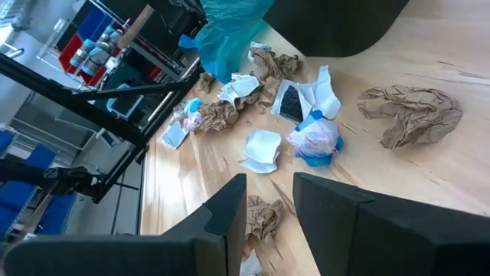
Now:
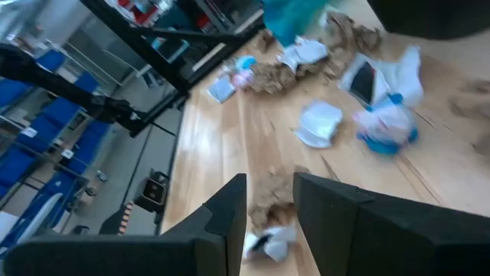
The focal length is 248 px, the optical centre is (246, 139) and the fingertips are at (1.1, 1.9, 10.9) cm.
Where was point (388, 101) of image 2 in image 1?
[310, 118]
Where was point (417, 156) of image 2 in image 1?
[347, 161]
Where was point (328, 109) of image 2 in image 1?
[268, 135]
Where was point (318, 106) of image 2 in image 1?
[259, 135]
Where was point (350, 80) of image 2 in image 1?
[279, 104]
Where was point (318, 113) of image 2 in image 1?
[260, 140]
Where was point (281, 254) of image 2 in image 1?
out of view
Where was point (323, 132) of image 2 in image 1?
[268, 157]
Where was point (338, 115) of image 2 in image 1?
[278, 138]
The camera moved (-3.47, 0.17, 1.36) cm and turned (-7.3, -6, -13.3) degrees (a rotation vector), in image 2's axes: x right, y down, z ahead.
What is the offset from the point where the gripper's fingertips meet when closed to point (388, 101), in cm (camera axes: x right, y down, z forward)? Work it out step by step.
Match in image 1: (310, 118)
Lens distortion: small
Corrected for the turn = (310, 118) rotated by (7.3, 6, 13.3) degrees = (347, 104)
Parallax in x = 347 - 388 = -41 px
Pixels from centre = 347 - 246 = 101 px
Depth = (focal length * move right - pixels from centre * move ahead) / parallax = (248 * (-3.47) - 101 * 1.36) / (-41) = (-860.56 - 137.36) / (-41) = -997.92 / (-41) = 24.3 cm
Right of the camera: about 14.1 cm
Down from the camera: about -3.8 cm
From the fingertips = (right, down, depth) - fingertips = (14.1, -3.8, 24.3) - (1.1, 1.9, 10.9) = (13.0, -5.7, 13.4) cm
Is that point where the fingertips would close? no
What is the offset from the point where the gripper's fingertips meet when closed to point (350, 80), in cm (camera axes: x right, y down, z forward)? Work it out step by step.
Match in image 1: (279, 104)
Lens distortion: small
Corrected for the turn = (279, 104) rotated by (7.3, 6, 13.3) degrees = (318, 82)
Parallax in x = 318 - 350 = -32 px
Pixels from centre = 318 - 246 = 72 px
Depth = (focal length * move right - pixels from centre * move ahead) / parallax = (248 * (-3.47) - 72 * 1.36) / (-32) = (-860.56 - 97.92) / (-32) = -958.48 / (-32) = 30.0 cm
Right of the camera = (x - centre x) * depth / focal length = (350 - 246) * 30.0 / 248 = 12.6 cm
Down from the camera = (y - centre y) * depth / focal length = (80 - 139) * 30.0 / 248 = -7.1 cm
From the fingertips = (right, down, depth) - fingertips = (12.6, -7.1, 30.0) - (1.1, 1.9, 10.9) = (11.5, -9.0, 19.1) cm
Is that point where the fingertips would close? no
